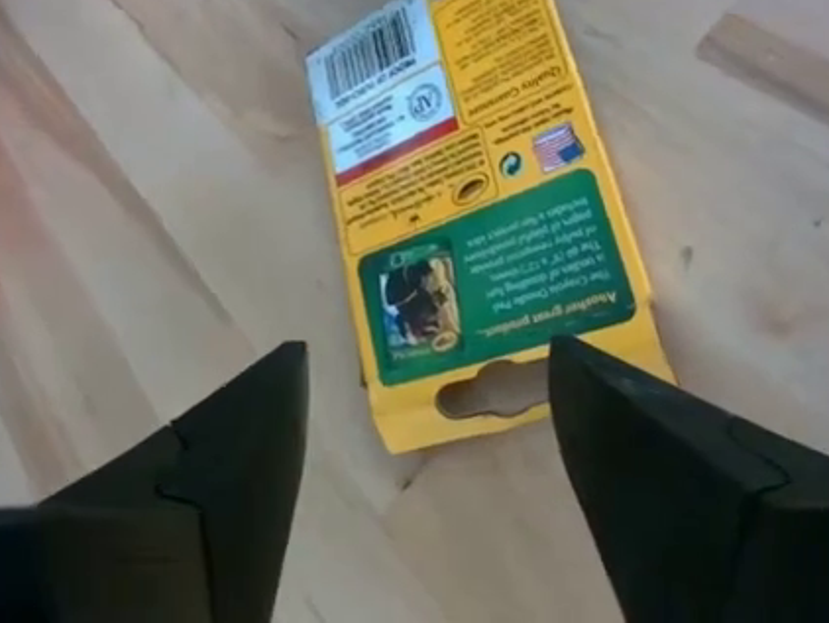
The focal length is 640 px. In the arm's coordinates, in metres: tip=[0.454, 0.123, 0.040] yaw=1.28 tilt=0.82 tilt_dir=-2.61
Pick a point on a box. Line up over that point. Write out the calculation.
Box: pixel (490, 250)
Where the gripper would land: (526, 373)
Error right in the image: about -0.008 m
Error up in the image: about 0.027 m
Image right, in the arm's axes = (cos(yaw), sin(yaw)) = (cos(1.28), sin(1.28)) = (0.287, 0.958)
Image up, in the arm's axes = (-sin(yaw), cos(yaw)) = (-0.958, 0.287)
Move = error right * image right + error up * image up = -0.008 * (0.287, 0.958) + 0.027 * (-0.958, 0.287) = (-0.028, 0.000) m
Goal = tip + move = (0.454, 0.123) + (-0.028, 0.000) = (0.426, 0.123) m
Length of the move = sqrt((-0.028)^2 + 0.000^2) = 0.028 m
Lined up already (within 0.02 m)? 0.028 >= 0.02, so no
